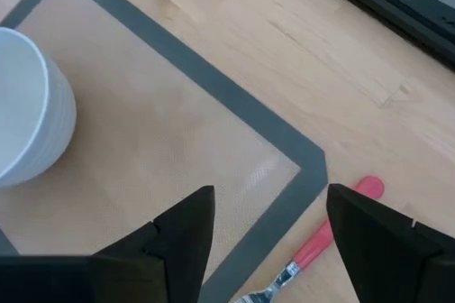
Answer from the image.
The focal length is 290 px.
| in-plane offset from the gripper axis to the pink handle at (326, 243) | 0.057 m to the right, then 0.100 m down |
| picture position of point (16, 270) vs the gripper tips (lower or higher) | lower |
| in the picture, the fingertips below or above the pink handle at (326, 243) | above |
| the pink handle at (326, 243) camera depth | 0.235 m |
